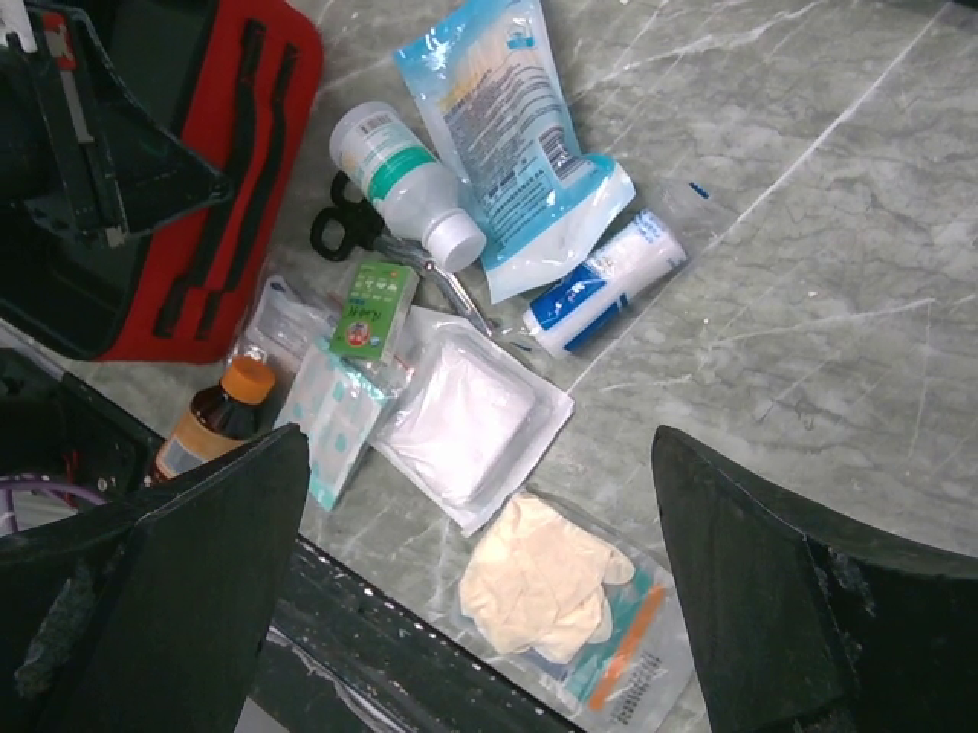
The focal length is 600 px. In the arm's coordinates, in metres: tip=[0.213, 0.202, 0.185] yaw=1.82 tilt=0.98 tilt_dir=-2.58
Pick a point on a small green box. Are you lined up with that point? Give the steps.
Small green box: at (382, 293)
Going straight down, the gripper lands at: (637, 409)
Error right in the picture ≈ -0.138 m
Error up in the picture ≈ 0.064 m
Picture right, in the arm's axes = (cos(yaw), sin(yaw)) = (cos(1.82), sin(1.82)) = (-0.247, 0.969)
Picture up, in the arm's axes = (-sin(yaw), cos(yaw)) = (-0.969, -0.247)
Move = error right × picture right + error up × picture up = -0.138 × (-0.247, 0.969) + 0.064 × (-0.969, -0.247) = (-0.028, -0.150) m
Goal = tip + move = (0.213, 0.202) + (-0.028, -0.150) = (0.185, 0.052) m
Length of the move = √((-0.028)² + (-0.150)²) = 0.153 m
Lined up (within 0.02 m)? 0.153 ≥ 0.02, so no
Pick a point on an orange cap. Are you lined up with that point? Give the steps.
Orange cap: at (249, 381)
Going straight down, the gripper lands at: (637, 409)
Error right in the picture ≈ -0.229 m
Error up in the picture ≈ 0.015 m
Picture right, in the arm's axes = (cos(yaw), sin(yaw)) = (cos(1.82), sin(1.82)) = (-0.247, 0.969)
Picture up, in the arm's axes = (-sin(yaw), cos(yaw)) = (-0.969, -0.247)
Move = error right × picture right + error up × picture up = -0.229 × (-0.247, 0.969) + 0.015 × (-0.969, -0.247) = (0.042, -0.226) m
Goal = tip + move = (0.213, 0.202) + (0.042, -0.226) = (0.255, -0.024) m
Length of the move = √(0.042² + (-0.226)²) = 0.230 m
Lined up (within 0.02 m)? 0.230 ≥ 0.02, so no
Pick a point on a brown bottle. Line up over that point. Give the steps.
Brown bottle: at (222, 419)
Going straight down, the gripper lands at: (637, 409)
Error right in the picture ≈ -0.249 m
Error up in the picture ≈ -0.009 m
Picture right, in the arm's axes = (cos(yaw), sin(yaw)) = (cos(1.82), sin(1.82)) = (-0.247, 0.969)
Picture up, in the arm's axes = (-sin(yaw), cos(yaw)) = (-0.969, -0.247)
Move = error right × picture right + error up × picture up = -0.249 × (-0.247, 0.969) + (-0.009) × (-0.969, -0.247) = (0.070, -0.239) m
Goal = tip + move = (0.213, 0.202) + (0.070, -0.239) = (0.283, -0.037) m
Length of the move = √(0.070² + (-0.239)²) = 0.249 m
Already lined up (within 0.02 m)? 0.249 ≥ 0.02, so no
